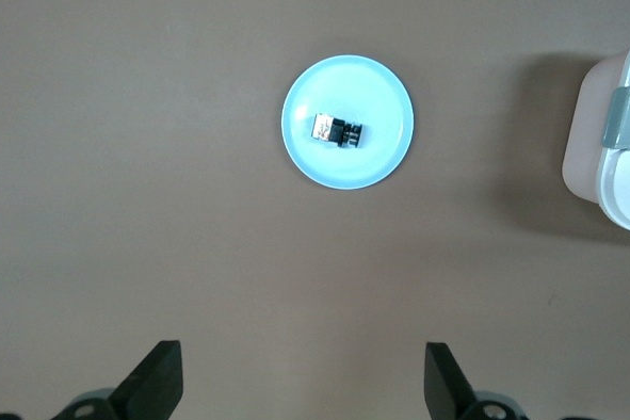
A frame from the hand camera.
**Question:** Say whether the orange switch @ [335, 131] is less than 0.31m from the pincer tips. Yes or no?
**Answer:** no

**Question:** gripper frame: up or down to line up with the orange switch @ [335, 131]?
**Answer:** up

